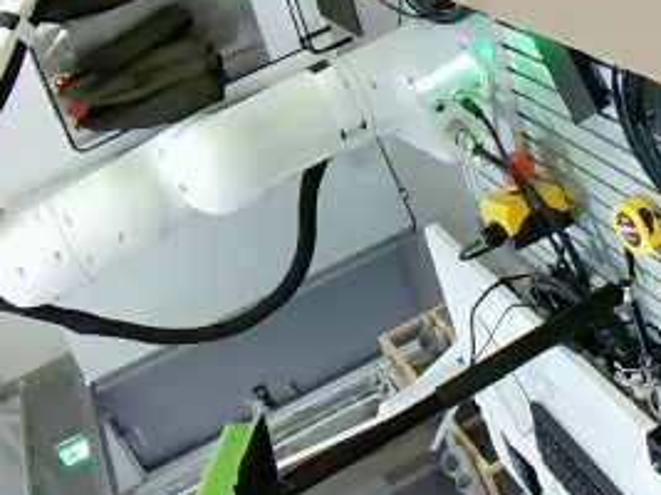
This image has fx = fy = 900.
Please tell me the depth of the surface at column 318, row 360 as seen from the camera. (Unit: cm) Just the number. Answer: 481.7
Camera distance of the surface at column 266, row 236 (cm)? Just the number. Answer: 441.2
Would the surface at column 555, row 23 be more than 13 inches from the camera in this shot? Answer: yes
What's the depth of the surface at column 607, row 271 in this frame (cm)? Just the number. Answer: 99.2
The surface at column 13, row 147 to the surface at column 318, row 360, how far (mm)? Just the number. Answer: 1943
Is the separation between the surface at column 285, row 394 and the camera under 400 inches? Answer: yes
